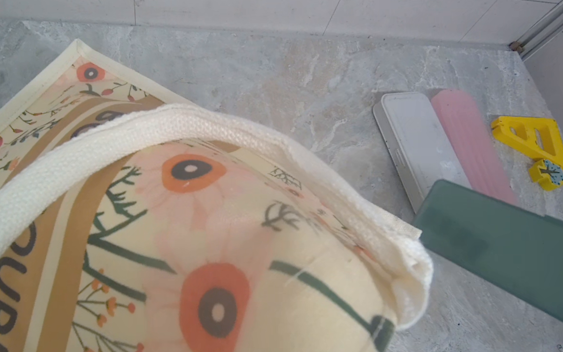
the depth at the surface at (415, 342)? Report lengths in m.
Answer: 0.409
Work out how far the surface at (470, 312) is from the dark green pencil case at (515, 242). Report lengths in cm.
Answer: 15.4
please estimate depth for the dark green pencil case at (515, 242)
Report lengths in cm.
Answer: 35.0
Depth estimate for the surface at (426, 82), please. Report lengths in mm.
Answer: 639
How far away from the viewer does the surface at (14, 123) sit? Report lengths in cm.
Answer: 33.1
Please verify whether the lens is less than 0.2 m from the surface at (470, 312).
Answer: no
